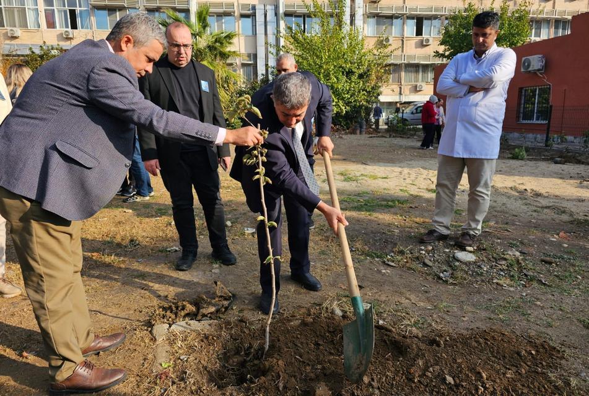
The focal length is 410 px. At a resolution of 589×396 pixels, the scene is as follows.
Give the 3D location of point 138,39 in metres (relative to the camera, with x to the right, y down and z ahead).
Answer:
(-0.77, -0.79, 2.01)

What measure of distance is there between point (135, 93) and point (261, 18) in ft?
89.7

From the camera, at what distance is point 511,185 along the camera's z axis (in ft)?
22.7

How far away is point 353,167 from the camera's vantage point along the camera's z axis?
8930 mm

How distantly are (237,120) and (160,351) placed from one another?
14.9 m

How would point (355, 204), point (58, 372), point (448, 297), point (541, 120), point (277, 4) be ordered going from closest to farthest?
point (58, 372)
point (448, 297)
point (355, 204)
point (541, 120)
point (277, 4)

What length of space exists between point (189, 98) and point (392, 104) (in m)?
29.3

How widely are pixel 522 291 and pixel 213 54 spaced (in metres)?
14.9

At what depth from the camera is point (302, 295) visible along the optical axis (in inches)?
121

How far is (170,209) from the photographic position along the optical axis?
5.53 metres

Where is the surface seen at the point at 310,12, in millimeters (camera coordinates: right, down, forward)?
(708, -8182, 17891)

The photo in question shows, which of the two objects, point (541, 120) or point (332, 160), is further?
point (541, 120)

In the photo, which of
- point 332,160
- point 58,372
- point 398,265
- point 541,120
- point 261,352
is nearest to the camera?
point 58,372

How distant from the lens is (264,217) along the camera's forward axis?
2365 mm

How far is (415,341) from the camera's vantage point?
239cm

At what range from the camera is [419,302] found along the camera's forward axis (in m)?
2.96

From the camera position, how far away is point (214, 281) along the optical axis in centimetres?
330

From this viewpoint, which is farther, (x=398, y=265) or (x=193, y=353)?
(x=398, y=265)

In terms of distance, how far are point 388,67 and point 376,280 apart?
78.7 feet

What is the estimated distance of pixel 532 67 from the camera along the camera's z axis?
14.1m

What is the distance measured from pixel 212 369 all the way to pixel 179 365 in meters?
0.18

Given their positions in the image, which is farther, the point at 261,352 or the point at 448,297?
the point at 448,297

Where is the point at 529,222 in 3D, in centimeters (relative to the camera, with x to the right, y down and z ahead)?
(280, 29, 484)
